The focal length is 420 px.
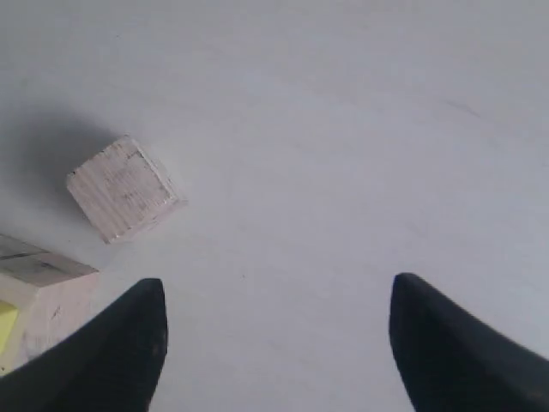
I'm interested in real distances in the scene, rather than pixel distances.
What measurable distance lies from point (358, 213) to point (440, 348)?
22.1 cm

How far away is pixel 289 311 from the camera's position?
30.2cm

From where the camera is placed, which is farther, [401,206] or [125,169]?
[401,206]

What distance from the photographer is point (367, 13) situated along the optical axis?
0.323 m

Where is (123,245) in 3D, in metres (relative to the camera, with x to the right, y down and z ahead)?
(-0.110, 0.040, 0.310)

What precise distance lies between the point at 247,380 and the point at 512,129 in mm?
263

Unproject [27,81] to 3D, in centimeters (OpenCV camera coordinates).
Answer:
(-18.6, -8.2, 32.3)

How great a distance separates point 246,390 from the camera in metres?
0.297

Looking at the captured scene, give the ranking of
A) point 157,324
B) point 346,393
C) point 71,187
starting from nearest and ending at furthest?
1. point 157,324
2. point 71,187
3. point 346,393

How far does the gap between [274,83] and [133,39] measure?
11.3 cm

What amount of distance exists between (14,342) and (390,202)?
0.815 ft

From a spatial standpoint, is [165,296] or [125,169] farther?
[165,296]

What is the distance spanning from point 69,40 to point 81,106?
52 millimetres

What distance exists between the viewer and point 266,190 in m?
0.311

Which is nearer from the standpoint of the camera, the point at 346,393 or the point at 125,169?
the point at 125,169

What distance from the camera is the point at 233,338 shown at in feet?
0.989

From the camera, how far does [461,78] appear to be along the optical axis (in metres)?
0.317

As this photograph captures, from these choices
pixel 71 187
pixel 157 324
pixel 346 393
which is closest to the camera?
pixel 157 324

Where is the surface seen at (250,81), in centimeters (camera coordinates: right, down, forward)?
(-1.8, -8.2, 32.0)

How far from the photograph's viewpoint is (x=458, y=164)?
1.018 ft

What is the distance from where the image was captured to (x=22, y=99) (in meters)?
0.322

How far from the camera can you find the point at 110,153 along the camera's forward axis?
26.4cm

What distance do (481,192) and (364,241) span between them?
3.62 inches
